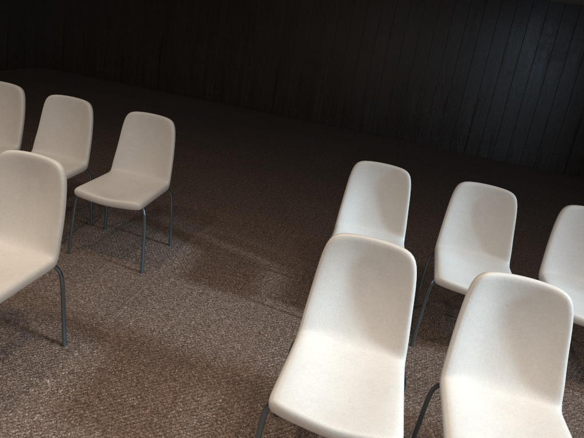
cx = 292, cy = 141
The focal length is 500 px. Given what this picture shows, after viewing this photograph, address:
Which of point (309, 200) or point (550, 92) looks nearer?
point (309, 200)

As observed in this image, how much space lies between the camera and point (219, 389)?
2295mm

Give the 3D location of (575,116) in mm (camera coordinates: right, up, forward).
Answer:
(4232, 376, 7470)

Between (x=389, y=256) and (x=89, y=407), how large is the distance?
1398 millimetres

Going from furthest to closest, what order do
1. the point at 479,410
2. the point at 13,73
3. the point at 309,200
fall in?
the point at 13,73 → the point at 309,200 → the point at 479,410

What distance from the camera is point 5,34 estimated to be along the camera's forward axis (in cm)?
834

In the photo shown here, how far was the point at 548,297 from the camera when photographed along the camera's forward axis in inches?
72.6

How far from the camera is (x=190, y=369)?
2.38 metres

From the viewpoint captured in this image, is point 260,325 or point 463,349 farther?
point 260,325

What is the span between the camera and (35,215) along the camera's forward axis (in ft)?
7.65

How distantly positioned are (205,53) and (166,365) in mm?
6761

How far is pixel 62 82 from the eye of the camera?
829 centimetres

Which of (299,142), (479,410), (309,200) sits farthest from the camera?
(299,142)

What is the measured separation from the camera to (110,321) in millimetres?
2628

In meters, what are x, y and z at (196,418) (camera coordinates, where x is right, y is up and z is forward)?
(-0.40, -1.17, 2.12)

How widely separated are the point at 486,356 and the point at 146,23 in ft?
26.5

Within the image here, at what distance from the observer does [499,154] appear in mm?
7828

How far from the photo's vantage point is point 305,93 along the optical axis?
8.32 m

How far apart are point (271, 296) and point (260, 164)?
268cm

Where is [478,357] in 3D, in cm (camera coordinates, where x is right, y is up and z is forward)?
(71, -82, 191)

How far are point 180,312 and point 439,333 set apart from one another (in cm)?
154

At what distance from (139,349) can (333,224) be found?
2203 mm

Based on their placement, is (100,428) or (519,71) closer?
(100,428)
